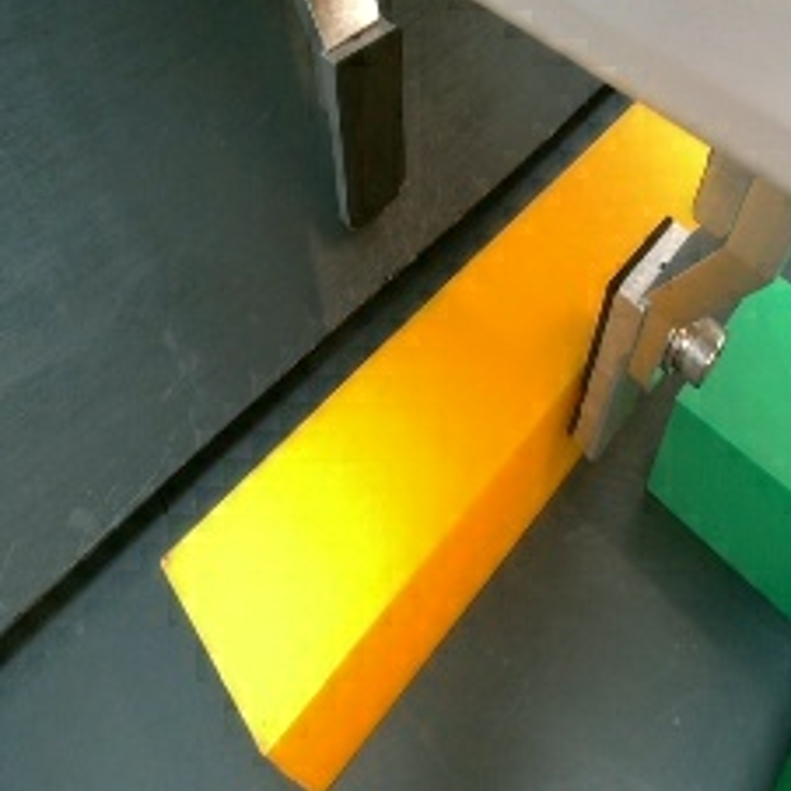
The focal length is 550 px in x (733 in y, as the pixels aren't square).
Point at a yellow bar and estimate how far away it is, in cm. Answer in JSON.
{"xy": [323, 582], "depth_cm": 10.1}
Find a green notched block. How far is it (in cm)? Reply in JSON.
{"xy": [785, 460], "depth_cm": 11.6}
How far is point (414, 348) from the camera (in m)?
0.127
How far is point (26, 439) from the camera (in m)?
0.132
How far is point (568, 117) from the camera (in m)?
0.220
